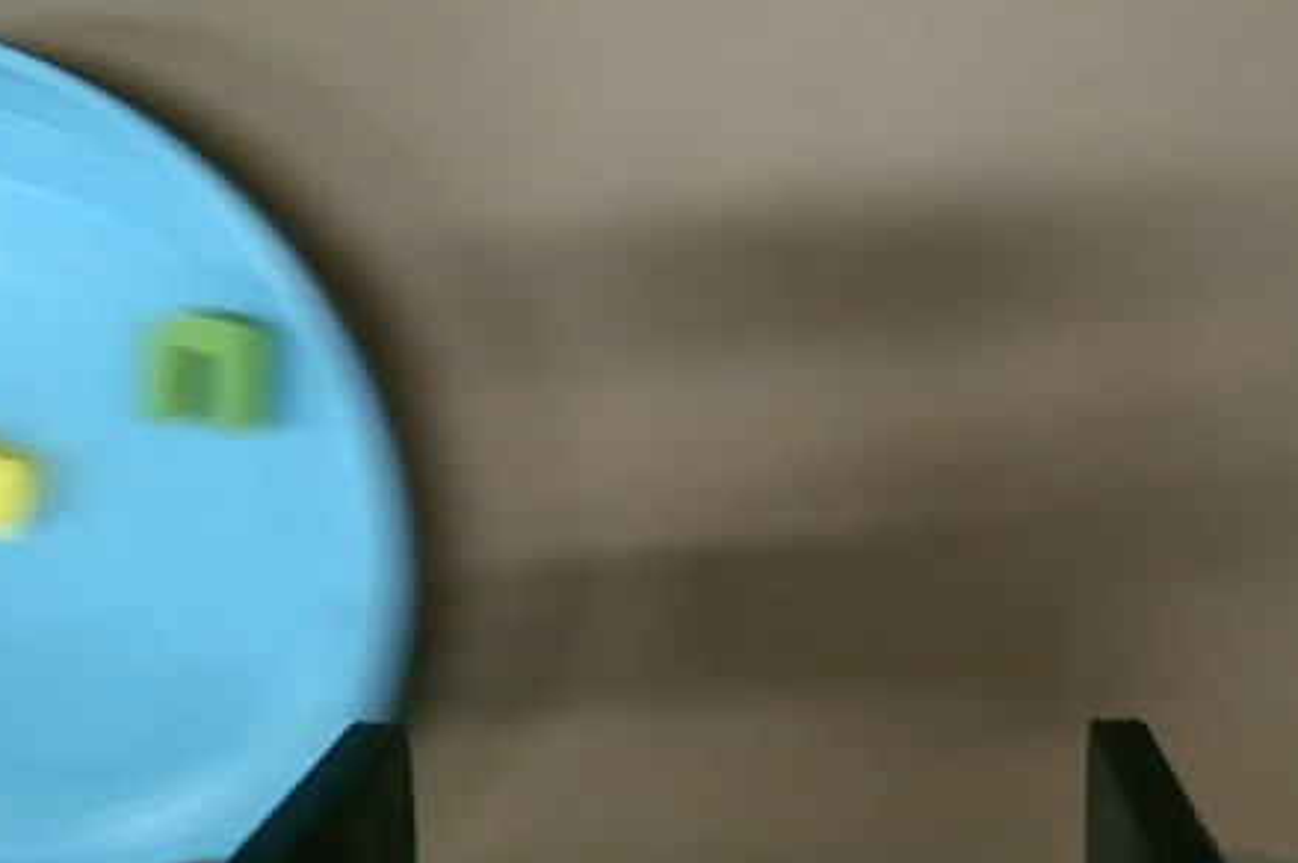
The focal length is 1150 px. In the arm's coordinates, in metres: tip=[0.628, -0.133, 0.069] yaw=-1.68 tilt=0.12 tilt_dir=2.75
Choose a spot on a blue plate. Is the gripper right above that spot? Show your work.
Blue plate: at (110, 681)
Spot straight below the gripper: (787, 538)
Error right in the image ≈ -0.144 m
Error up in the image ≈ -0.029 m
Image right, in the arm's axes = (cos(yaw), sin(yaw)) = (cos(-1.68), sin(-1.68)) = (-0.109, -0.994)
Image up, in the arm's axes = (-sin(yaw), cos(yaw)) = (0.994, -0.109)
Move = error right · image right + error up · image up = -0.144 · (-0.109, -0.994) + (-0.029) · (0.994, -0.109) = (-0.013, 0.146) m
Goal = tip + move = (0.628, -0.133) + (-0.013, 0.146) = (0.615, 0.013) m
Length of the move = √((-0.013)² + 0.146²) = 0.147 m
Lined up (within 0.02 m)? 0.147 ≥ 0.02, so no
